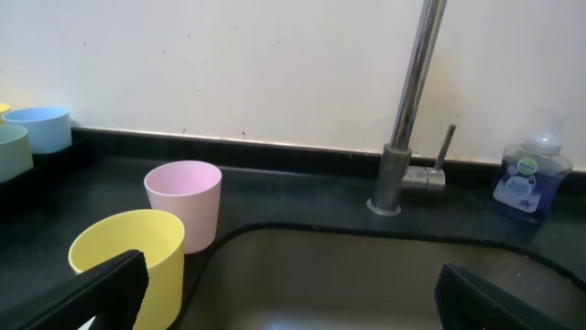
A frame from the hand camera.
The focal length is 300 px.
To get the yellow cup @ <163, 285> farther from the gripper, should someone slide it right or left in the camera image?

left

If this picture were rotated 180 degrees, would the blue soap bottle @ <531, 179> end up to the right or left of the yellow cup @ <163, 285>?

left

Taking error as where the robot ended minus where it should be, in image x increasing rightward: if it should be at the faucet @ <412, 120> but ended at the blue soap bottle @ <531, 179>, is the error negative or positive?

positive

Would the yellow cup @ <163, 285> need a longer hook than the blue soap bottle @ <531, 179> to pull it in to the camera?

no

In a camera frame with z pointing forward, is the z-offset from the blue soap bottle @ <531, 179> to the yellow cup @ <163, 285> positive or negative?

negative

Suppose the faucet @ <412, 120> is slid to the left in the camera's view while the gripper stays still. Relative to the gripper, is the faucet @ <412, 120> moving away from it or toward it?

toward it

